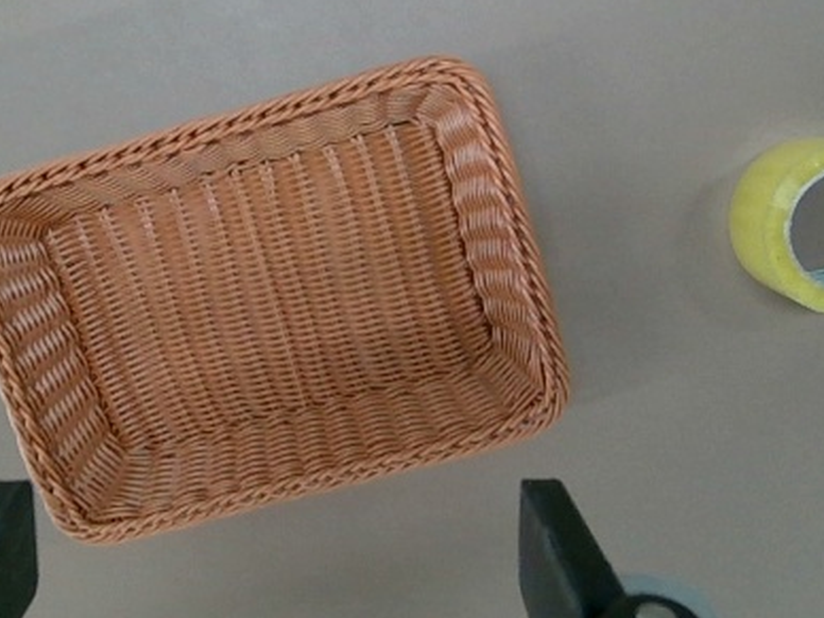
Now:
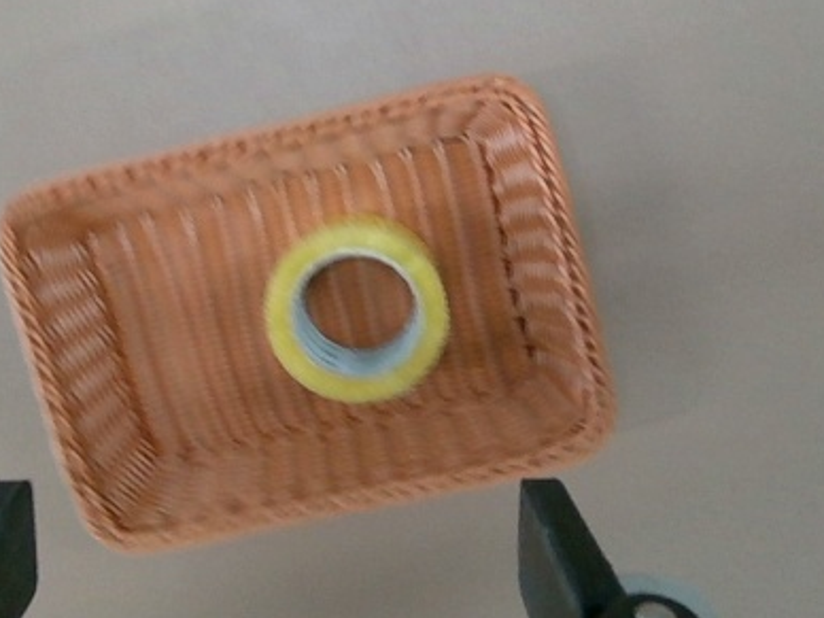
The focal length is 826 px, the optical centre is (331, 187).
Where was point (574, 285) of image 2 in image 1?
[526, 261]
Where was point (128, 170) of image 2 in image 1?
[82, 164]
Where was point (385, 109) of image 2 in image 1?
[334, 94]
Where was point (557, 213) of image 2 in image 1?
[507, 191]
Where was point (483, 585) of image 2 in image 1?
[450, 560]
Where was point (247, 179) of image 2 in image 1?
[202, 169]
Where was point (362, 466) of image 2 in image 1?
[326, 448]
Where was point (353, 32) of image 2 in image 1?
[302, 20]
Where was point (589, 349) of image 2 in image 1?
[543, 323]
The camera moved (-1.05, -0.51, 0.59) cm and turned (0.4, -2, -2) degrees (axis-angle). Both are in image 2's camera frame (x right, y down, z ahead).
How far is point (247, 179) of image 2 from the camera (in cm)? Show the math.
Same point in image 1: (202, 169)
Lens distortion: small
Without the rotation = (202, 169) rotated by (-0.4, 2, 2) degrees = (232, 171)
Shift in x = 232 - 247 = -15 px
Pixels from centre = 232 - 331 = -99 px
Depth = (focal length · move right - pixels from centre · move ahead) / shift = (826 · (-1.05) - (-99) · 0.59) / (-15) = (-867.3 - (-58.41)) / (-15) = -808.89 / (-15) = 53.9 cm
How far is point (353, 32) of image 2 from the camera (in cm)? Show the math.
Same point in image 1: (302, 20)
Lens distortion: small
Without the rotation = (302, 20) rotated by (-0.4, 2, 2) degrees = (337, 26)
Shift in x = 337 - 353 = -16 px
Pixels from centre = 337 - 331 = 6 px
Depth = (focal length · move right - pixels from centre · move ahead) / shift = (826 · (-1.05) - 6 · 0.59) / (-16) = (-867.3 - 3.54) / (-16) = -870.84 / (-16) = 54.4 cm
